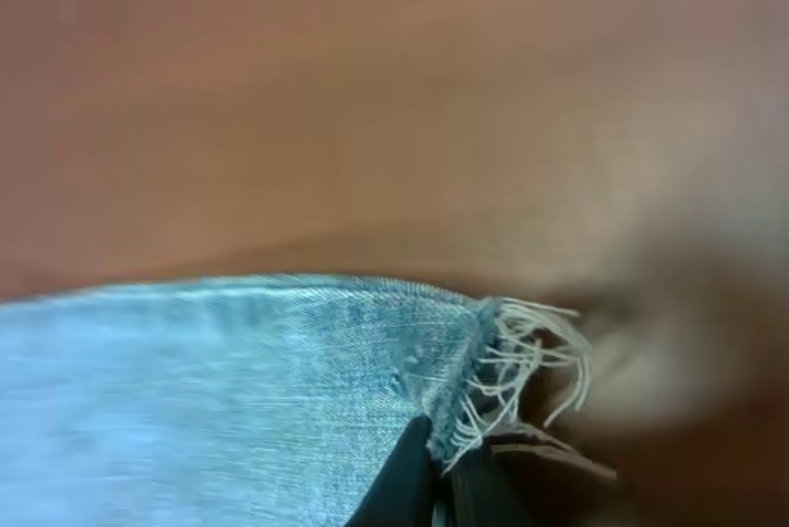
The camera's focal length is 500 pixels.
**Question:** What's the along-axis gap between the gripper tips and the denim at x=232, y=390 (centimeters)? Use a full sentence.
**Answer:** Along the gripper's pointing direction, the denim at x=232, y=390 lies ahead of the fingertips by 4.2 cm.

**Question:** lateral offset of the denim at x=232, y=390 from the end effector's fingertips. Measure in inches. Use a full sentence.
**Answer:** With respect to the gripper tips, the lateral displacement of the denim at x=232, y=390 is 2.4 in left.

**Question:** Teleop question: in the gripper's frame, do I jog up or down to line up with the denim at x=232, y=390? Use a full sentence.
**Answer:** In the gripper's own frame, the vertical direction toward the denim at x=232, y=390 is down.

